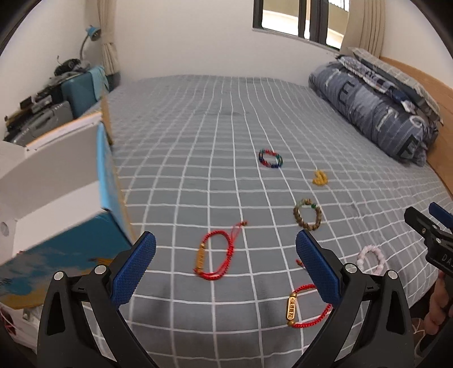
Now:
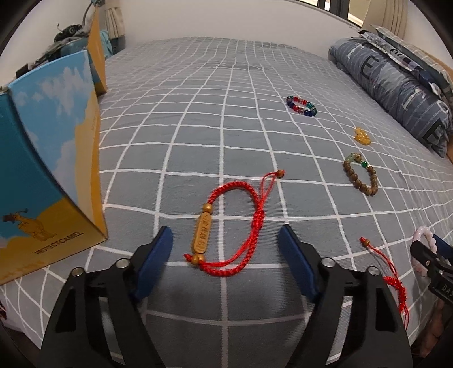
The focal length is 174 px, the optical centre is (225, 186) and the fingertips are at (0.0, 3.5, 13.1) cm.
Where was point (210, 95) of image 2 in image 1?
[200, 157]
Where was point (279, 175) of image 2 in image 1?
[243, 224]
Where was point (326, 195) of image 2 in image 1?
[274, 234]
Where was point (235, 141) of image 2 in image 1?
[217, 202]
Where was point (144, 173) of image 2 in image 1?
[163, 226]
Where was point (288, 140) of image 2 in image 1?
[253, 196]
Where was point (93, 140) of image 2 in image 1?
[119, 197]
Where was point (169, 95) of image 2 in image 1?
[169, 157]
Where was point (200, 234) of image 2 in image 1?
[199, 259]
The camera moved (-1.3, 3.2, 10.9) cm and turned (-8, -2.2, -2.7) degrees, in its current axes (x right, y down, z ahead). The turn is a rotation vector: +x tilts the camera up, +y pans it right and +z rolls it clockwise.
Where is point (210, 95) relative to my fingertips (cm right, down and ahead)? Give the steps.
Same point in image 1: (200, 157)
Lens distortion: too large to triangulate
Depth ~ 26.5 cm
Right of the camera ~ -2.5 cm
Down from the camera ~ -15.3 cm
Offset = (right, down, depth) - fingertips = (-2.5, -15.3, 26.5) - (0.0, 3.5, 13.1) = (-2.5, -18.8, 13.4) cm
Would closing now pinch that exact spot? no
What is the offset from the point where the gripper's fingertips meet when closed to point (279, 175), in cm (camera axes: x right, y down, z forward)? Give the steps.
Same point in image 1: (243, 224)
Lens distortion: small
Corrected for the turn = (243, 224) rotated by (8, 2.2, 2.7) degrees = (248, 200)
Shift in x = 248 - 279 = -31 px
Pixels from centre = 248 - 225 = 23 px
Depth = (focal length * move right - pixels from centre * move ahead) / shift = (174 * (-1.3) - 23 * 10.9) / (-31) = (-226.2 - 250.7) / (-31) = -476.9 / (-31) = 15.4 cm
Right of the camera = (x - centre x) * depth / focal length = (279 - 225) * 15.4 / 174 = 4.8 cm
Down from the camera = (y - centre y) * depth / focal length = (175 - 186) * 15.4 / 174 = -1.0 cm
Offset = (right, down, depth) - fingertips = (4.8, -1.0, 15.4) - (0.0, 3.5, 13.1) = (4.8, -4.5, 2.3) cm
Would closing now pinch that exact spot? no
